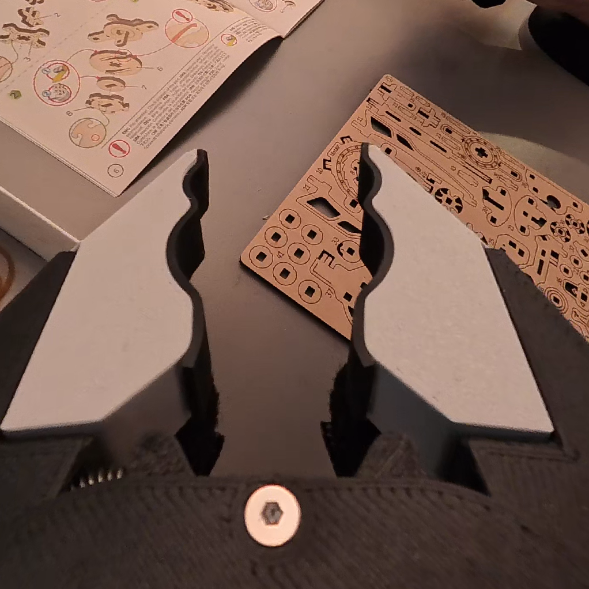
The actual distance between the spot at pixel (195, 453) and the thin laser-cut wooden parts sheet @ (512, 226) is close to 19 cm.
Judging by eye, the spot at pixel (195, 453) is 16 cm from the camera.
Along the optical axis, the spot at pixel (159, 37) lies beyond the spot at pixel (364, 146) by 8 cm.
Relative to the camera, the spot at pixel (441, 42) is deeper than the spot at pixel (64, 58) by 11 cm.
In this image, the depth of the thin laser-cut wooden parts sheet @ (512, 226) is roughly 25 cm.
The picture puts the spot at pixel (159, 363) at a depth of 7 cm.
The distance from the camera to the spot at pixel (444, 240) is 10 cm.
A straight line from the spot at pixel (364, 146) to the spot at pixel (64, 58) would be 16 cm long.
